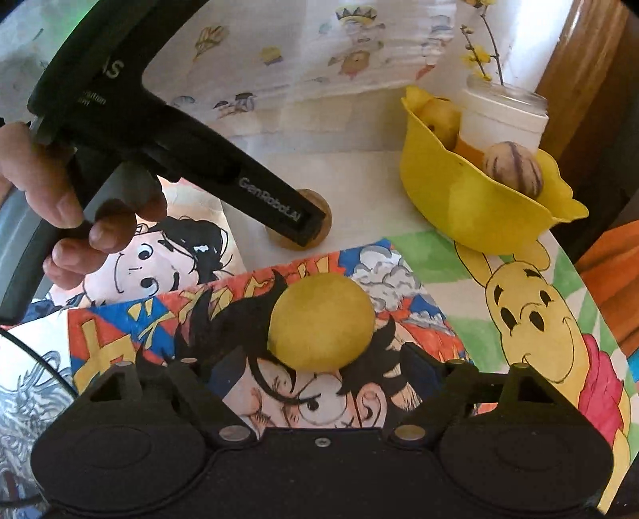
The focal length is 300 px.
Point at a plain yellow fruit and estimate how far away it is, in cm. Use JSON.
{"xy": [322, 323], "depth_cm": 14.9}
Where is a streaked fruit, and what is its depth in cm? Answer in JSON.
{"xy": [513, 170], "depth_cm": 16.7}
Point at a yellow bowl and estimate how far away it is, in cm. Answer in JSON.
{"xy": [459, 200], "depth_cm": 21.8}
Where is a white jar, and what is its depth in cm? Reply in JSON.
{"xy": [503, 116], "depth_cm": 17.8}
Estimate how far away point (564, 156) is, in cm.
27.6
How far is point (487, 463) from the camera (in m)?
0.042
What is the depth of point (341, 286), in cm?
15.9
